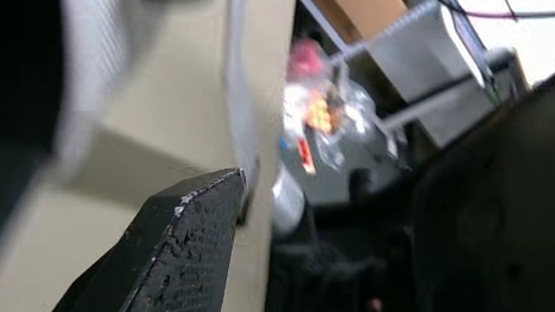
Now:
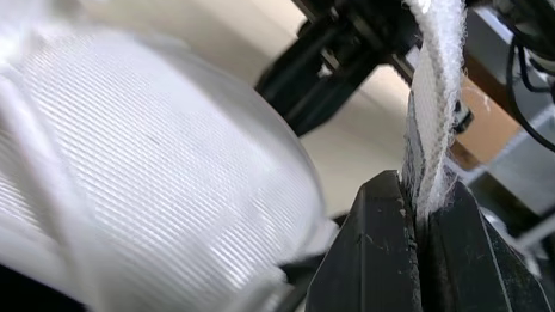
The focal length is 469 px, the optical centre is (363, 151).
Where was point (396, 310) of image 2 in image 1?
on the gripper
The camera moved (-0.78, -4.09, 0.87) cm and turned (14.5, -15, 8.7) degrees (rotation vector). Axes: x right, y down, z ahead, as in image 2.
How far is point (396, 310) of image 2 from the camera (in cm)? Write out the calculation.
In image 1: it moves with the camera, so can't triangulate
Estimated depth ≈ 5.7 cm
